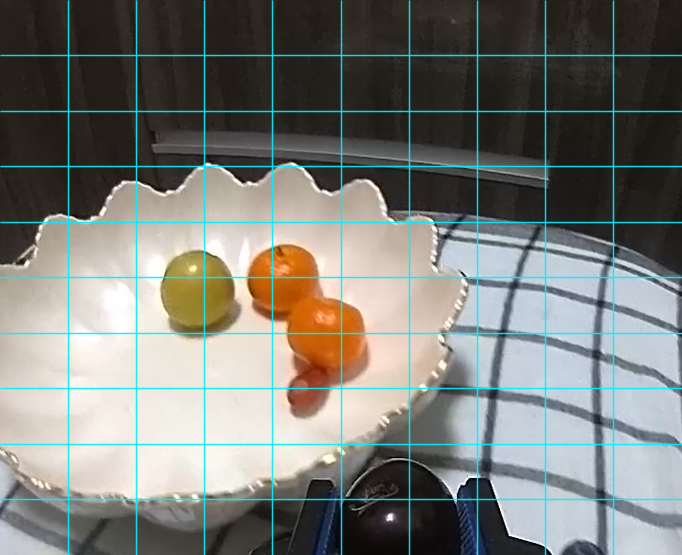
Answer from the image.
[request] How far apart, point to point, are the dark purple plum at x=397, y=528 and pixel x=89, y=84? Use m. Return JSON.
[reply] {"answer_m": 0.912}
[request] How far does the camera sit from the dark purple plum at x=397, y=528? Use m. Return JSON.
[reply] {"answer_m": 0.100}
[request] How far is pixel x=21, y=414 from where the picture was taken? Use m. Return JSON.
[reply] {"answer_m": 0.275}
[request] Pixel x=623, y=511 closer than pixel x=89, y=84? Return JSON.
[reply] {"answer": true}
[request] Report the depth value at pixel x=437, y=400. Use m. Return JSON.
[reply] {"answer_m": 0.316}
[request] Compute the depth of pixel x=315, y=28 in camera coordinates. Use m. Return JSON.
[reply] {"answer_m": 0.694}
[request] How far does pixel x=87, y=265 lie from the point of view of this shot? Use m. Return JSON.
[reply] {"answer_m": 0.377}
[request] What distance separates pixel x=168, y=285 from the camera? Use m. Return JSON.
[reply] {"answer_m": 0.350}
